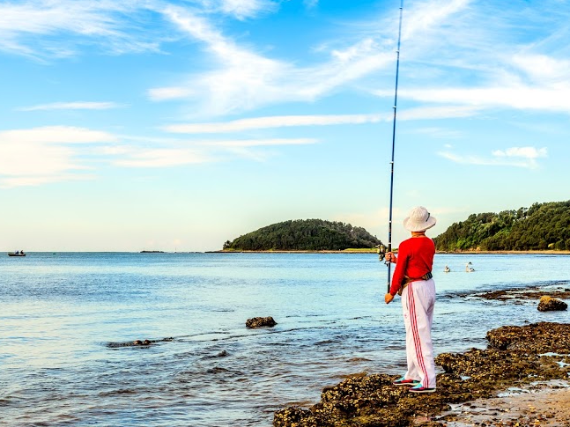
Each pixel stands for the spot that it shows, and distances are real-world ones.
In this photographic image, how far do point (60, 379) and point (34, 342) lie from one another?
800 centimetres

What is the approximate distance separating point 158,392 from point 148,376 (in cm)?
210

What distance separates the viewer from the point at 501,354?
15.9m

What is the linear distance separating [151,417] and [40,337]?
1416 centimetres

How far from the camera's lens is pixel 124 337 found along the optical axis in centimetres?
2460

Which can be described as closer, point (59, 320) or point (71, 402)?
point (71, 402)

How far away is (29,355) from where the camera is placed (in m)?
20.4

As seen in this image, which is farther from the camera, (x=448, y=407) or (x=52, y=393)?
(x=52, y=393)

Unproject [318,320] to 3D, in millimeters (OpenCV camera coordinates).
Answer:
(1492, 4775, 30130)

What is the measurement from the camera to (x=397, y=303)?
4003cm

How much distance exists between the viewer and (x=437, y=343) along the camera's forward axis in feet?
67.6

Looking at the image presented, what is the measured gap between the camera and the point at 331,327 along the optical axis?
26.7m

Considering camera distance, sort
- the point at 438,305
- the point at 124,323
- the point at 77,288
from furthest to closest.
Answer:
the point at 77,288, the point at 438,305, the point at 124,323

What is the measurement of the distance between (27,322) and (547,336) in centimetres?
2219

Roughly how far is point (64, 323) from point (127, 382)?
1518 centimetres

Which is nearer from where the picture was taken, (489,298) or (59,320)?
(59,320)

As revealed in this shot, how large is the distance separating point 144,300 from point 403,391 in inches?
1375

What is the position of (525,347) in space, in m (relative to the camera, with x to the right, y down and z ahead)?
(6.10, 3.39, 17.19)

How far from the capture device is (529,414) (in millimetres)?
10174

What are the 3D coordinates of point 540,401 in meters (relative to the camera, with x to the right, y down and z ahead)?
(4.12, 3.04, 10.98)

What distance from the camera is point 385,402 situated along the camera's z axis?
36.7ft

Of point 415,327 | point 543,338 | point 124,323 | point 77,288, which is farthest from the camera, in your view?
point 77,288

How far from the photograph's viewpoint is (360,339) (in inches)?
882
